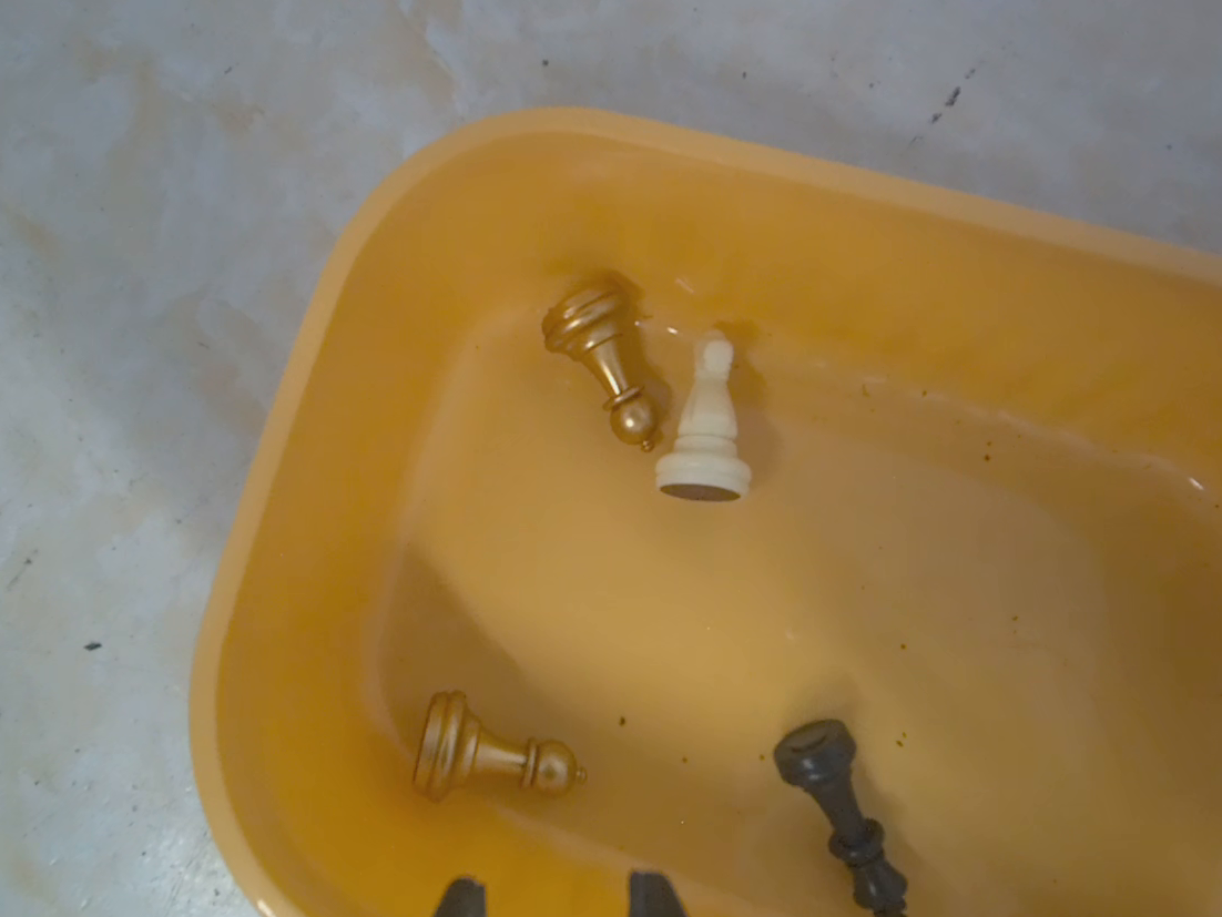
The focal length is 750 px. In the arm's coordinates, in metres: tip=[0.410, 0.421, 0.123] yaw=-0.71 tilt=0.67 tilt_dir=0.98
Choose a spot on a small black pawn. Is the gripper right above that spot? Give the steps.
Small black pawn: pixel (812, 755)
Spot straight below the gripper: (600, 744)
Offset right in the picture ~ 0.052 m
Offset up in the picture ~ 0.000 m
Picture right, in the arm's axes = (cos(yaw), sin(yaw)) = (cos(-0.71), sin(-0.71)) = (0.758, -0.652)
Picture up, in the arm's axes = (-sin(yaw), cos(yaw)) = (0.652, 0.758)
Move = offset right * picture right + offset up * picture up = 0.052 * (0.758, -0.652) + 0.000 * (0.652, 0.758) = (0.039, -0.034) m
New position = tip + move = (0.410, 0.421) + (0.039, -0.034) = (0.449, 0.387) m
Length of the move = sqrt(0.039**2 + (-0.034)**2) = 0.052 m
Lined up (within 0.02 m)? 0.052 >= 0.02, so no
